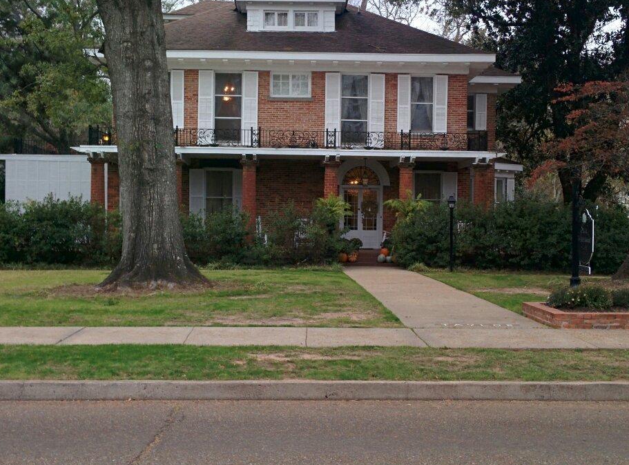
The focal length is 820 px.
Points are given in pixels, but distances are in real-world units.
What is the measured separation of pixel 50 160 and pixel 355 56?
12.0m

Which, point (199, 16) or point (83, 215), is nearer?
point (83, 215)

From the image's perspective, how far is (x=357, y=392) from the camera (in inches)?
318

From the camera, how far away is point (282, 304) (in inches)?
557

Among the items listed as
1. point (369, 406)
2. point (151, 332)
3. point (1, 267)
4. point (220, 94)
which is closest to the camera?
point (369, 406)

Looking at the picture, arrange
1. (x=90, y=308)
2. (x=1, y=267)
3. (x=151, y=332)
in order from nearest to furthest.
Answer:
1. (x=151, y=332)
2. (x=90, y=308)
3. (x=1, y=267)

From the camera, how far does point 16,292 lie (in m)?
16.0

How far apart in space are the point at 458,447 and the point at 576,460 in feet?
2.86

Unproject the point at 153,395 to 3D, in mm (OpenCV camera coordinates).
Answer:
(-1558, 1581, 8022)

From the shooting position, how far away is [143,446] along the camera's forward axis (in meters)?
6.34

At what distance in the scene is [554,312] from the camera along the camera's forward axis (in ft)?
38.8

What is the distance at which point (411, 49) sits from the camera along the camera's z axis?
27321mm

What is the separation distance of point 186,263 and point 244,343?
6623 mm

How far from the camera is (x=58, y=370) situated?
340 inches

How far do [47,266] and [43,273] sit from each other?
7.73 ft

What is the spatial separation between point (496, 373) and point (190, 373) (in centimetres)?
317

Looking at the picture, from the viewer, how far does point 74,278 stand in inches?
759

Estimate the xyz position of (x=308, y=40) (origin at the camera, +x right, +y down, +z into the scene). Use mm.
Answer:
(-210, -6525, 27854)

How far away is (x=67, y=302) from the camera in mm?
14200

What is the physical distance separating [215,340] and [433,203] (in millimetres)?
16312

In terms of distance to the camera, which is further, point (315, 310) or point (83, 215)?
point (83, 215)

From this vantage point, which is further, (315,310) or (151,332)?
(315,310)

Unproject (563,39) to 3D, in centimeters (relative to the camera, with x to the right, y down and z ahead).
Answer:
(887, -689, 2924)
